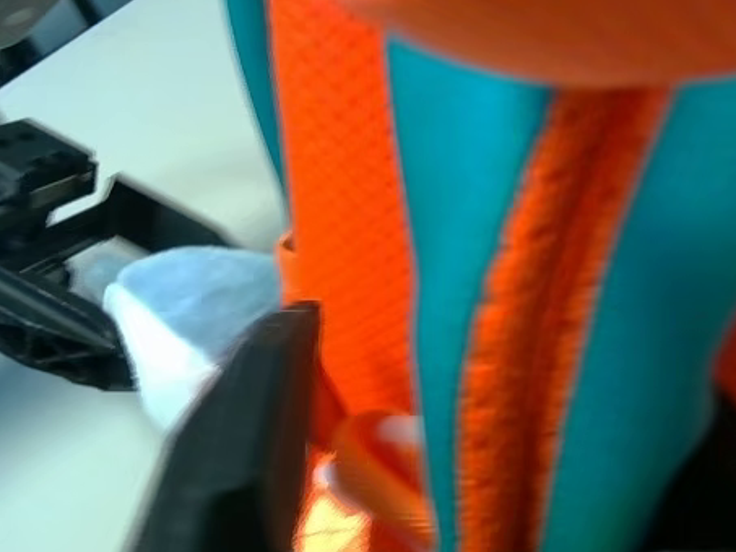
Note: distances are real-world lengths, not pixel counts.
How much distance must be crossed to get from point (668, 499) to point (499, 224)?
44 mm

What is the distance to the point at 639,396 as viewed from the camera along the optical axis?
71mm

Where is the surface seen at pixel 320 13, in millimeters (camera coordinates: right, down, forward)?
(-8, -47, 116)

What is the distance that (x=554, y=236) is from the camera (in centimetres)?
6.7

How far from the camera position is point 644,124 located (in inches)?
2.43

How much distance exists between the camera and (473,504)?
8.2cm

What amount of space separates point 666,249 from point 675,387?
0.058ft

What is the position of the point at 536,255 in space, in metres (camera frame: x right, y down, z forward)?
(0.018, -0.002, 0.068)

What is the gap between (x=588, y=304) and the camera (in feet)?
0.226

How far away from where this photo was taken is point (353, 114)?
0.116 meters

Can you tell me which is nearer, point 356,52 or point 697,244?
point 697,244

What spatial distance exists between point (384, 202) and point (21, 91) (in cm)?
70.7

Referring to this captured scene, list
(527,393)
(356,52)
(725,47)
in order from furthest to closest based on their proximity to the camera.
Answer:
(356,52), (527,393), (725,47)

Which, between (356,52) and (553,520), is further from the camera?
(356,52)

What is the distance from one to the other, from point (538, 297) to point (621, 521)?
1.29 inches

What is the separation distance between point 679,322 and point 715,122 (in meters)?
0.022

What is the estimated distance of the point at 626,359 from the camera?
0.070 m

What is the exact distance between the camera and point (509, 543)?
0.083m

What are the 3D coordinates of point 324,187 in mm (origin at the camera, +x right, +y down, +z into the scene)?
(-8, -17, 124)

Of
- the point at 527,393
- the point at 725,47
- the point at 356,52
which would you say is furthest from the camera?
the point at 356,52

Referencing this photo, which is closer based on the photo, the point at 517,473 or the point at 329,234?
the point at 517,473

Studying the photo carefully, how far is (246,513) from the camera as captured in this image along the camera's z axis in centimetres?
6.9
